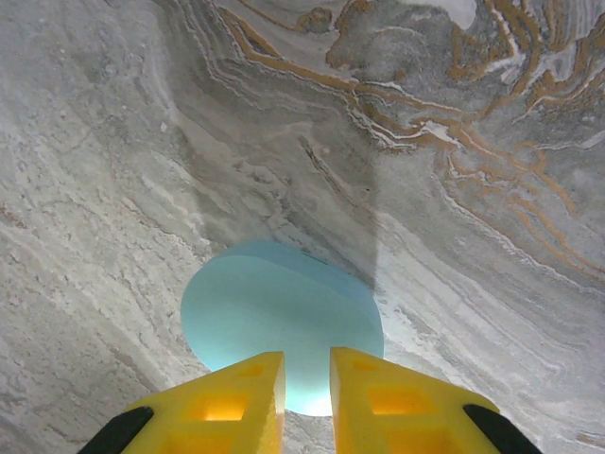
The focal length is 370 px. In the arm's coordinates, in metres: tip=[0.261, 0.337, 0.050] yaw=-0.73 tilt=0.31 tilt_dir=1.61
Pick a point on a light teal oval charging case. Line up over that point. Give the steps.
Light teal oval charging case: at (263, 297)
Where the gripper would land: (311, 356)
Offset right in the picture ≈ -0.013 m
Offset up in the picture ≈ 0.016 m
Picture right, in the arm's axes = (cos(yaw), sin(yaw)) = (cos(-0.73), sin(-0.73)) = (0.745, -0.667)
Picture up, in the arm's axes = (-sin(yaw), cos(yaw)) = (0.667, 0.745)
Move = offset right * picture right + offset up * picture up = -0.013 * (0.745, -0.667) + 0.016 * (0.667, 0.745) = (0.001, 0.021) m
Goal = tip + move = (0.261, 0.337) + (0.001, 0.021) = (0.262, 0.358) m
Length of the move = sqrt(0.001^2 + 0.021^2) = 0.021 m
Lined up already (within 0.02 m)? 0.021 >= 0.02, so no
